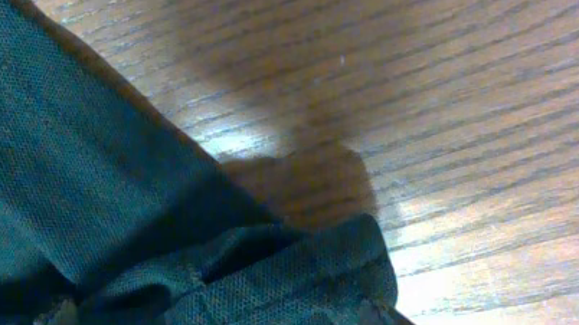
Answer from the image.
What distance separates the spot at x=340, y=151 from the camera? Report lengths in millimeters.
Approx. 124 millimeters.
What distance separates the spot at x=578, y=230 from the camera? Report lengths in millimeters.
Approx. 133 millimeters.
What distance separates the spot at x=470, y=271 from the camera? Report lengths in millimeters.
Approx. 136 millimeters.
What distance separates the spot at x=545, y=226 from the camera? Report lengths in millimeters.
Approx. 132 millimeters.
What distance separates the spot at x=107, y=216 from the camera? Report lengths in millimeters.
Approx. 122 millimeters.
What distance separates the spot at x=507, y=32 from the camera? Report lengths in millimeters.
Approx. 116 millimeters.
